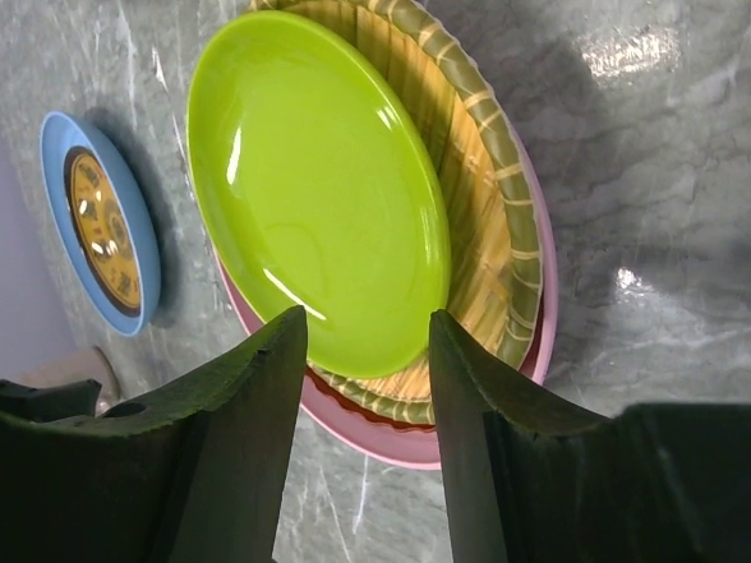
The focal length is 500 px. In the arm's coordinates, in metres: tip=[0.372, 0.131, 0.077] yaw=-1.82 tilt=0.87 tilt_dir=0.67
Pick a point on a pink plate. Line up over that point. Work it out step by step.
Pink plate: at (411, 448)
Where the gripper would land: (425, 290)
Gap right in the image ≈ -0.014 m
Gap up in the image ≈ -0.084 m
Image right, in the arm's axes = (cos(yaw), sin(yaw)) = (cos(-1.82), sin(-1.82)) = (-0.247, -0.969)
Image up, in the arm's axes = (-sin(yaw), cos(yaw)) = (0.969, -0.247)
Move = gap right × image right + gap up × image up = -0.014 × (-0.247, -0.969) + (-0.084) × (0.969, -0.247) = (-0.078, 0.034) m
Goal = tip + move = (0.372, 0.131) + (-0.078, 0.034) = (0.294, 0.165) m
Distance to move = √((-0.078)² + 0.034²) = 0.085 m
Lined up before the move (within 0.02 m)? 0.085 ≥ 0.02, so no
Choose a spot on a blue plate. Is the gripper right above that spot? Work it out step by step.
Blue plate: at (59, 139)
Where the gripper would land: (425, 290)
Gap right in the image ≈ -0.407 m
Gap up in the image ≈ 0.006 m
Image right, in the arm's axes = (cos(yaw), sin(yaw)) = (cos(-1.82), sin(-1.82)) = (-0.247, -0.969)
Image up, in the arm's axes = (-sin(yaw), cos(yaw)) = (0.969, -0.247)
Move = gap right × image right + gap up × image up = -0.407 × (-0.247, -0.969) + 0.006 × (0.969, -0.247) = (0.106, 0.393) m
Goal = tip + move = (0.372, 0.131) + (0.106, 0.393) = (0.478, 0.524) m
Distance to move = √(0.106² + 0.393²) = 0.407 m
Lined up (within 0.02 m)? 0.407 ≥ 0.02, so no
